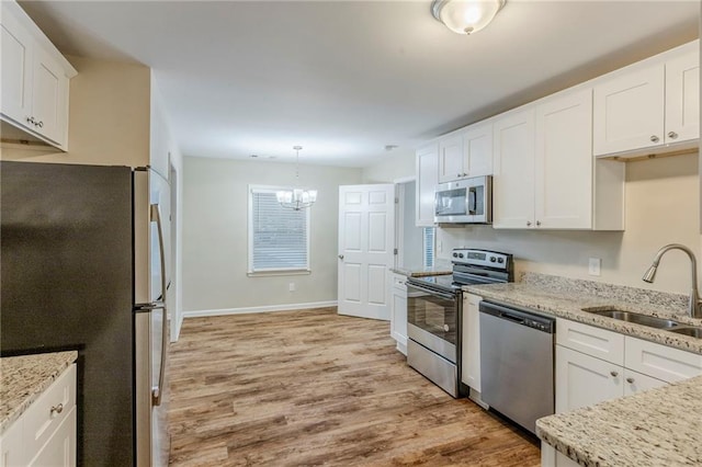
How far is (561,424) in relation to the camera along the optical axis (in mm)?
916

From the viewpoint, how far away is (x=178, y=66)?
2328 millimetres

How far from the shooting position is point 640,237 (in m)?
2.33

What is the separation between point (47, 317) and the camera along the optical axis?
5.11 ft

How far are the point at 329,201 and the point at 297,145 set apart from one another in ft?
6.02

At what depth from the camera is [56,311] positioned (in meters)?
1.57

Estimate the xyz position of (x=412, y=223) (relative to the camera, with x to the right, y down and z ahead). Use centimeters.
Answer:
(103, -17, 599)

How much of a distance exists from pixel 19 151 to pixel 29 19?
2.79 feet

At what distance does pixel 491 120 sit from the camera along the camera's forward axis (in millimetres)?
3045

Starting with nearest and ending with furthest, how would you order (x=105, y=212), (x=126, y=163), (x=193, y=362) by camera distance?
(x=105, y=212)
(x=126, y=163)
(x=193, y=362)

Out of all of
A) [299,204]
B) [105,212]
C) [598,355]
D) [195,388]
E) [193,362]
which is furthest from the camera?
[299,204]

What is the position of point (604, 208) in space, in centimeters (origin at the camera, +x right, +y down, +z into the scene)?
(165, -16, 234)

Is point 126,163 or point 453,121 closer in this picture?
point 126,163

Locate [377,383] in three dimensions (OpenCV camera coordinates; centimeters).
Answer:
(24, 136, 328)

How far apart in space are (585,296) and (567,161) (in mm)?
963

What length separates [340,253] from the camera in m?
5.87

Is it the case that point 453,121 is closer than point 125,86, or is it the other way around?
point 125,86

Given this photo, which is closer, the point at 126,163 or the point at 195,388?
the point at 126,163

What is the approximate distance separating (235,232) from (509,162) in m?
4.25

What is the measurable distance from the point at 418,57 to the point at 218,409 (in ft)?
9.51

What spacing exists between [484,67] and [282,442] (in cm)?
278

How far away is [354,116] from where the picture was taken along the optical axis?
11.1ft

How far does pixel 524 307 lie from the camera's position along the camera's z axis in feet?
7.80
